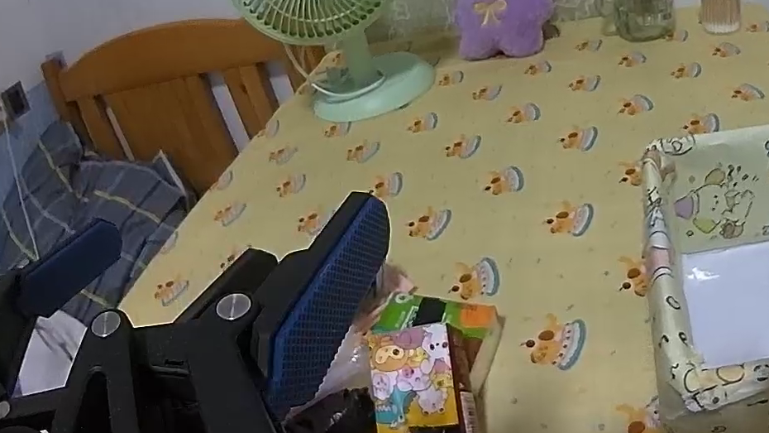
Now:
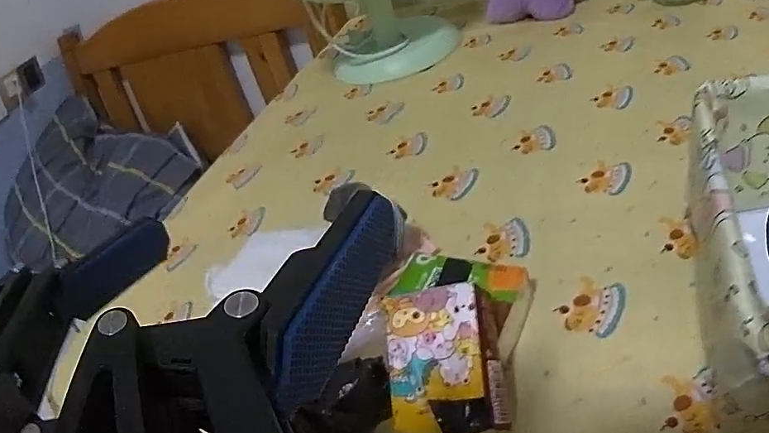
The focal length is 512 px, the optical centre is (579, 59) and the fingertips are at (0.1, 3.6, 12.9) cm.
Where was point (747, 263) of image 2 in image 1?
[682, 314]
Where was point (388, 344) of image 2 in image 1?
[372, 378]
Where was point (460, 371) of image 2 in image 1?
[436, 401]
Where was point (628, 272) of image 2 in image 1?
[589, 309]
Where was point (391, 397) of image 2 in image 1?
[376, 425]
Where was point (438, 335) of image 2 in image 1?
[416, 370]
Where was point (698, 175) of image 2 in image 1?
[647, 226]
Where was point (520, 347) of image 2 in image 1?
[490, 378]
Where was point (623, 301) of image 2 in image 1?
[583, 336]
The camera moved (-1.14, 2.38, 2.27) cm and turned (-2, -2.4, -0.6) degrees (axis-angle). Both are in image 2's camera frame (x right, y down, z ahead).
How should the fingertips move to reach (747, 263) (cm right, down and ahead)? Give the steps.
In image 1: (682, 314)
Lens distortion: too large to triangulate
Depth by eye ≈ 15.1 cm
Right of the camera ≈ 5.5 cm
Down from the camera ≈ 6.7 cm
Offset = (right, down, depth) − fingertips = (5.5, 6.7, 15.1) − (0.1, 3.6, 12.9) = (5.4, 3.1, 2.2) cm
Between the fingers? no
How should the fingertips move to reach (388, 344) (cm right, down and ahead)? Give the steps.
In image 1: (372, 378)
Lens distortion: too large to triangulate
Depth by eye ≈ 21.9 cm
Right of the camera ≈ -9.8 cm
Down from the camera ≈ 14.6 cm
Offset = (right, down, depth) − fingertips = (-9.8, 14.6, 21.9) − (0.1, 3.6, 12.9) = (-9.9, 11.0, 9.0) cm
Between the fingers? no
